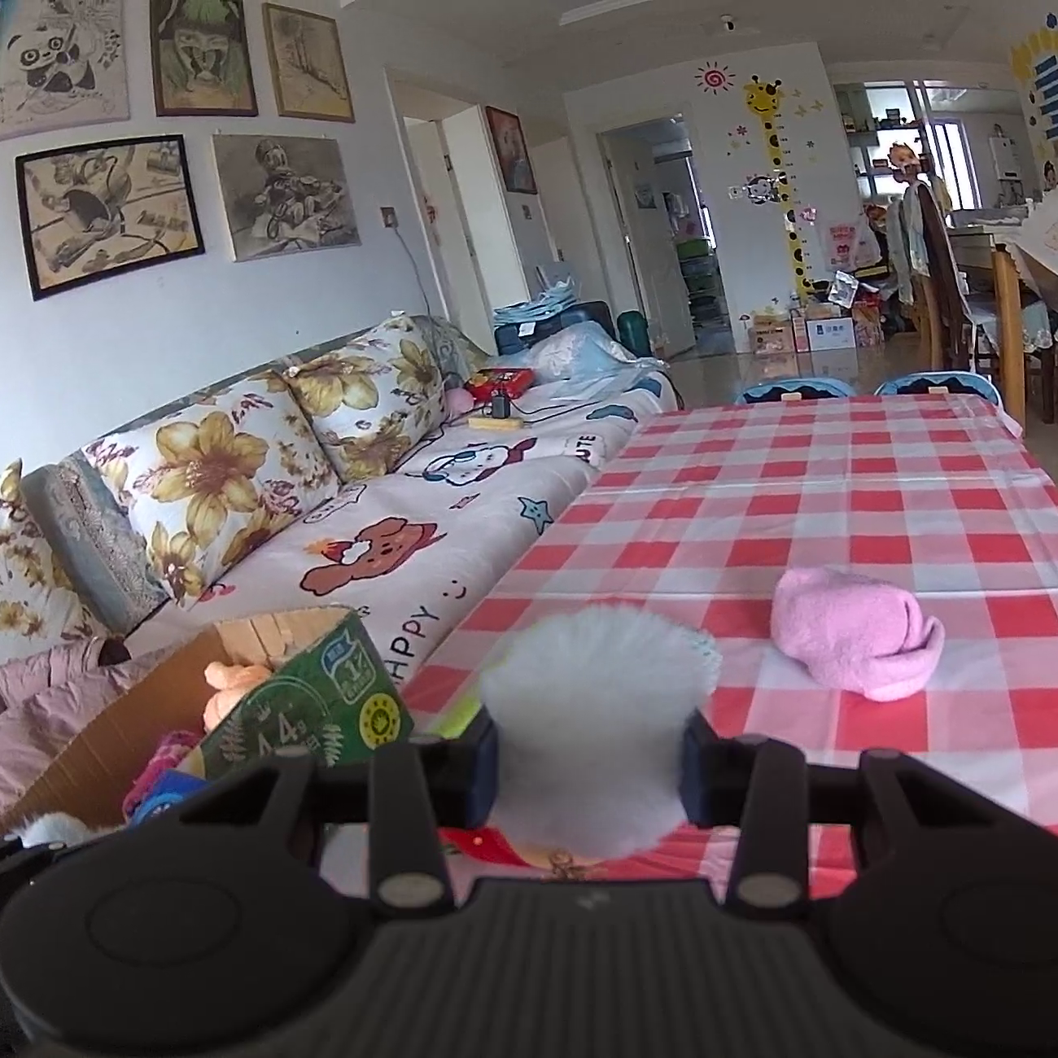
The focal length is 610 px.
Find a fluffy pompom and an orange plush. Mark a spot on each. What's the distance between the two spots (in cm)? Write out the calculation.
Fluffy pompom: at (593, 696), depth ~ 12.4 cm
Orange plush: at (231, 681), depth ~ 41.5 cm
Gap in the image plane ~ 29.2 cm
Depth gap = 41.5 - 12.4 = 29.1 cm
Straight-line distance = sqrt(gap in the image plane**2 + depth gap**2) = sqrt(29.2**2 + 29.1**2) = 41.2 cm
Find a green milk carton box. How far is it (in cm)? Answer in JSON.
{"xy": [331, 699], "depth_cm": 35.1}
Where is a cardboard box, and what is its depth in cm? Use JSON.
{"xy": [105, 747], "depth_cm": 35.6}
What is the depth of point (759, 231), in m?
3.703
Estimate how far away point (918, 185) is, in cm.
157.5
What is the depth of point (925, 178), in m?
3.518
